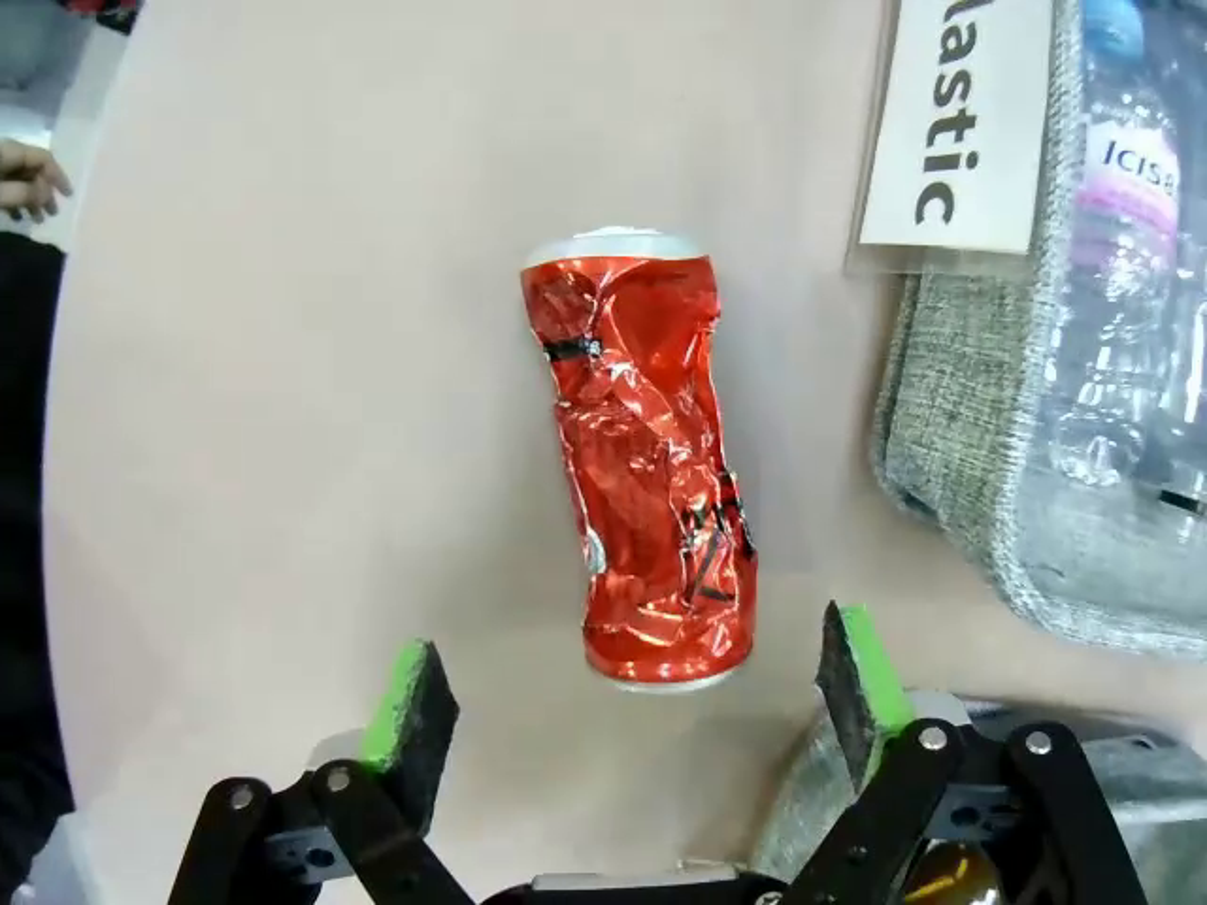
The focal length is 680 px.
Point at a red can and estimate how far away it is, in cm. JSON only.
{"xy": [642, 464], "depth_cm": 17.8}
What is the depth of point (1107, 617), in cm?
13.3
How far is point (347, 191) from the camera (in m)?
0.206
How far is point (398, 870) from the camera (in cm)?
7.5
